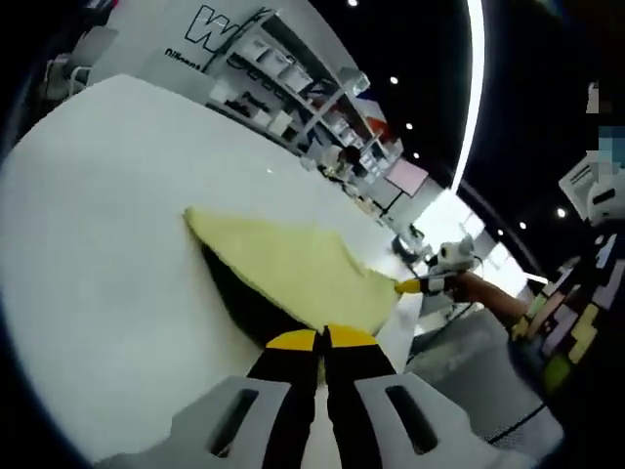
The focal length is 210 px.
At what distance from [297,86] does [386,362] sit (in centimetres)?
254.2

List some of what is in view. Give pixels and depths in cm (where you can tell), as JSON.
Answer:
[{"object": "white table", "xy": [107, 215]}, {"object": "pale yellow garment", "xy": [293, 264], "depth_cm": 26.9}]

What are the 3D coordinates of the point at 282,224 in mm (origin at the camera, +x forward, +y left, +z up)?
(363, 61, 17)

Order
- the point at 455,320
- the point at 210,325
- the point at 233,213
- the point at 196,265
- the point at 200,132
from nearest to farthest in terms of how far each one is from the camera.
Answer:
1. the point at 210,325
2. the point at 196,265
3. the point at 233,213
4. the point at 455,320
5. the point at 200,132

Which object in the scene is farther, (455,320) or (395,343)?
(455,320)

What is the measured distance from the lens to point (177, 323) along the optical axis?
0.112 metres

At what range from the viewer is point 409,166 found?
2.274 m

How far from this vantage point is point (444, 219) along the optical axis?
16.908 feet

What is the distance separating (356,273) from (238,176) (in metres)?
0.308

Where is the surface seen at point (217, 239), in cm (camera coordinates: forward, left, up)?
(20.2, 10.6, -0.6)

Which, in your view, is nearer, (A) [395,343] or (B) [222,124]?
(A) [395,343]

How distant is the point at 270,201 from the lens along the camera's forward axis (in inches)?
16.19

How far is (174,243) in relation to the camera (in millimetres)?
163

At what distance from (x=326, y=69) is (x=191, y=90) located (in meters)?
2.046

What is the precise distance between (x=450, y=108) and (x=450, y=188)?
10.531 feet

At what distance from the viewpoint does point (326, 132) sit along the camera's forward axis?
3657 mm

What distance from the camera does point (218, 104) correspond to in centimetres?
159.7

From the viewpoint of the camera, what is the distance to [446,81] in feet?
6.637
